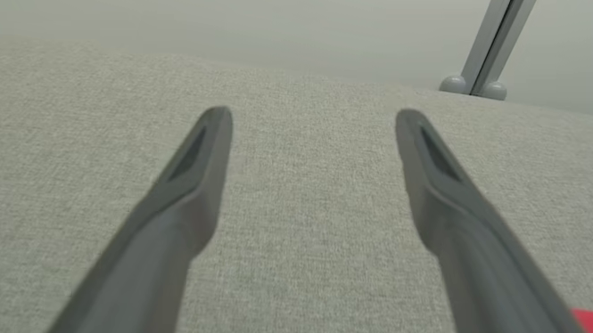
The camera sees the point at (539, 135) at a depth of 35.6 cm.
The distance from the camera to the point at (243, 35) comes out to 67.3 cm.
From the viewpoint of this photo, the point at (119, 13) is 66.9 cm away.
The z-distance from the camera to the point at (436, 67) is 68.0 cm.
The point at (254, 250) lies at roughly 23.0 cm from the camera.
